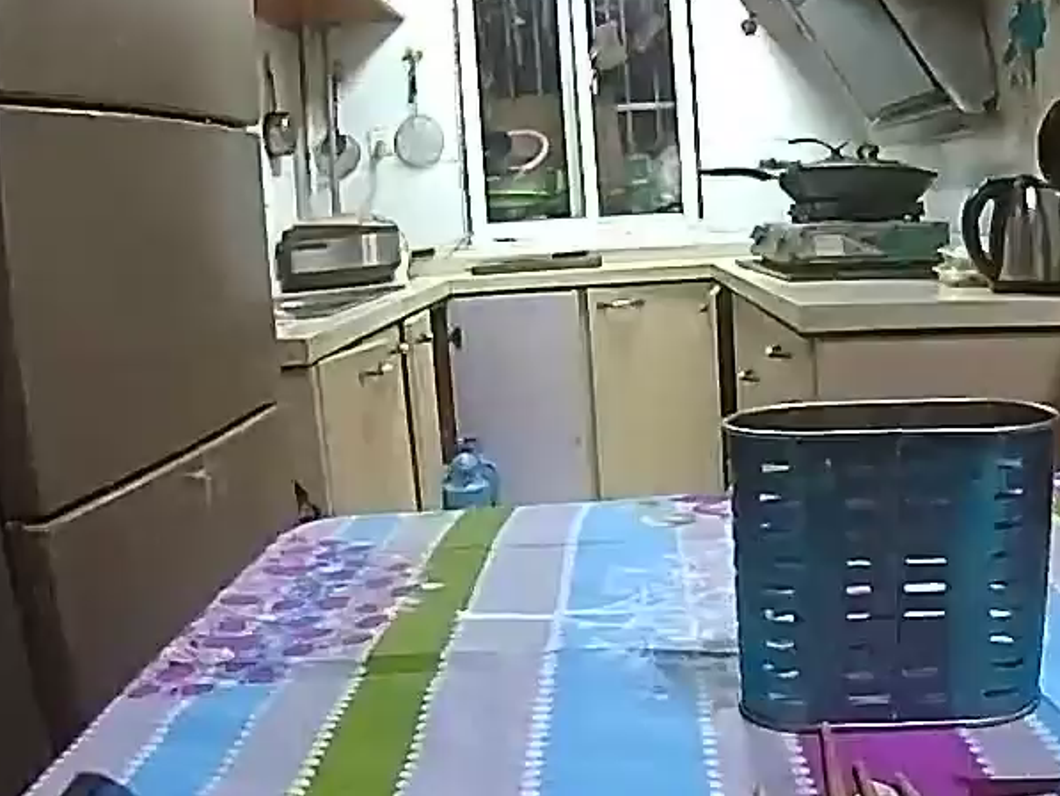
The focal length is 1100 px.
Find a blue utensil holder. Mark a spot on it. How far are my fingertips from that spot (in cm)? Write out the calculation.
Where the fingertips would meet: pixel (596, 770), depth: about 13.1 cm
Blue utensil holder: pixel (886, 530), depth: about 48.1 cm
Forward = object depth - fingertip depth = 48.1 - 13.1 = 35.0 cm
Right of the fingertips: about 13.0 cm
Down from the fingertips: about -1.4 cm
Straight-line distance = sqrt(forward^2 + right^2 + down^2) = sqrt(35.0^2 + 13.0^2 + (-1.4)^2) = 37.4 cm
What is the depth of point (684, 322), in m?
3.051
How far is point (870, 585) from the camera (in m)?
0.492
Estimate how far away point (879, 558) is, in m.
0.487
